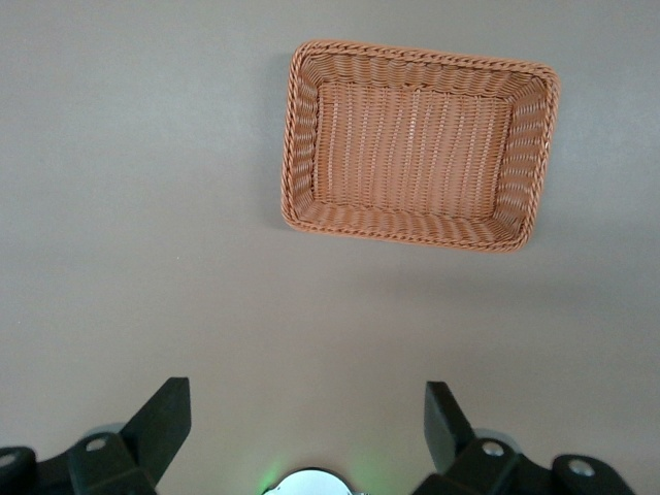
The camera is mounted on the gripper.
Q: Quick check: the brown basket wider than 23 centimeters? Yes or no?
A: Yes
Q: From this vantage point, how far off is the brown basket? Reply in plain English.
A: It's 57.9 centimeters away.
